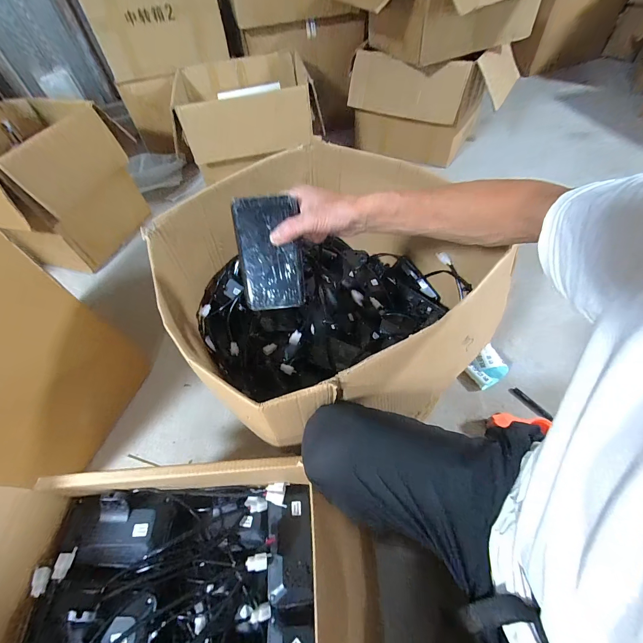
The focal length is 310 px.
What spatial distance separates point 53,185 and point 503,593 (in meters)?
1.652

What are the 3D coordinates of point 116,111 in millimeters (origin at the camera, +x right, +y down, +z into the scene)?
(-1308, -1332, 1996)

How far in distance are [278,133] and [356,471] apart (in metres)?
1.357

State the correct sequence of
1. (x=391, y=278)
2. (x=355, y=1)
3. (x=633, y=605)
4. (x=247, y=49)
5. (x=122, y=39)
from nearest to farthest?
(x=633, y=605) → (x=391, y=278) → (x=355, y=1) → (x=122, y=39) → (x=247, y=49)

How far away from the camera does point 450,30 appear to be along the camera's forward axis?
3.498 feet

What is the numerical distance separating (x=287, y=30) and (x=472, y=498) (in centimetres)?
197.0

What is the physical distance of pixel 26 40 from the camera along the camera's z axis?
1.736 m

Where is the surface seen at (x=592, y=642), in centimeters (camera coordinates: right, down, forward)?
(22.0, 26.0, 25.4)

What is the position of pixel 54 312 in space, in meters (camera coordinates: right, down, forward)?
(-0.626, -0.021, 0.732)

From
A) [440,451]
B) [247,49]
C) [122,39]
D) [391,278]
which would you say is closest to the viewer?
[440,451]

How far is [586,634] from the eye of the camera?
0.260 metres

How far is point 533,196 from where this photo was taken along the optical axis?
0.405 meters

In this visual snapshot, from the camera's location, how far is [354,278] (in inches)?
35.29

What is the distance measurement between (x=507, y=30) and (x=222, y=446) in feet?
5.871

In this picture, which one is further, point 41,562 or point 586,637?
point 41,562

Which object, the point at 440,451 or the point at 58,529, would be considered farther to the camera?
the point at 58,529

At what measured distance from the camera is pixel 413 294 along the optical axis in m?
0.835

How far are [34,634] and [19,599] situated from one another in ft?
0.179

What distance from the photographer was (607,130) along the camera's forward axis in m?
1.669

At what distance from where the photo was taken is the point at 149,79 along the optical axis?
149.5 centimetres

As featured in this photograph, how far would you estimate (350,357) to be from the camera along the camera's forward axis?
798 millimetres

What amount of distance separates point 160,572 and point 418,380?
50.6cm

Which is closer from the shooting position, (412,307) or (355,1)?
(412,307)
